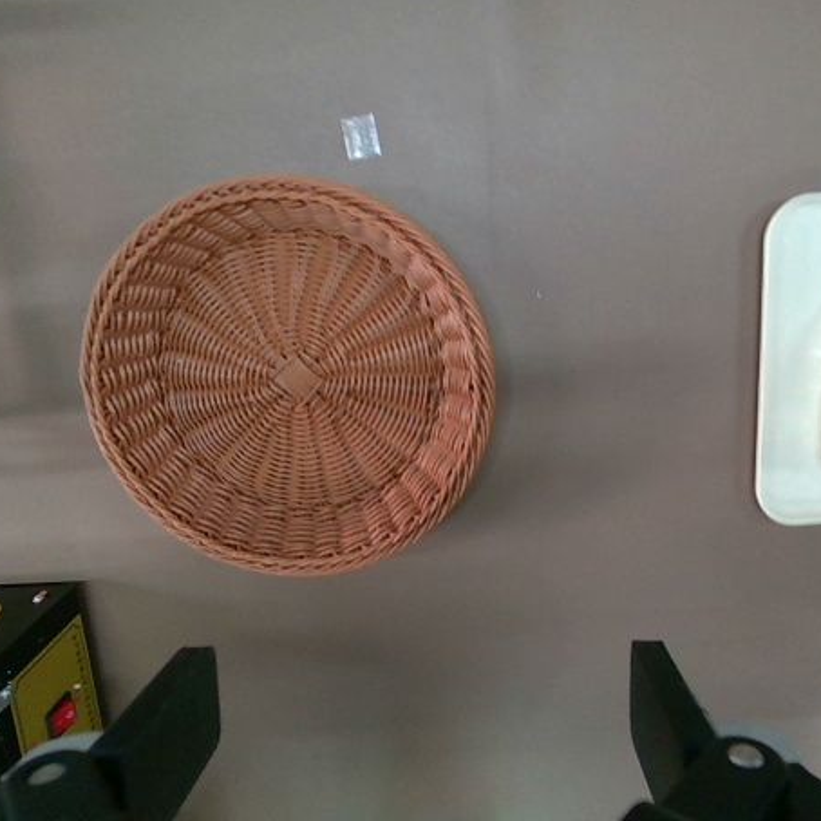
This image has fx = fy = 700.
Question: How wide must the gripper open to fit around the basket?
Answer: 11.5 in

